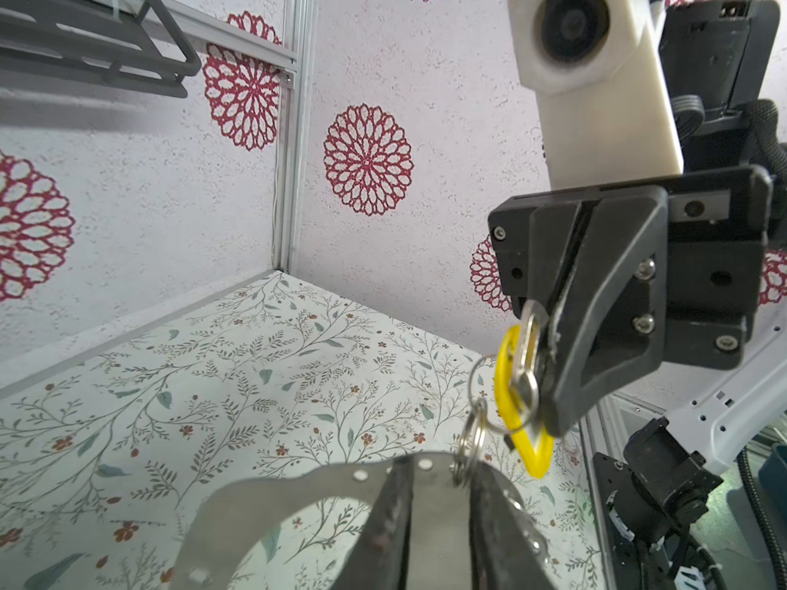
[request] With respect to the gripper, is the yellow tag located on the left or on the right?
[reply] right
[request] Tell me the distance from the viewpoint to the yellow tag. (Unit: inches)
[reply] 3.5
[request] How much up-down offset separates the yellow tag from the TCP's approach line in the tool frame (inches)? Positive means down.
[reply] -0.6
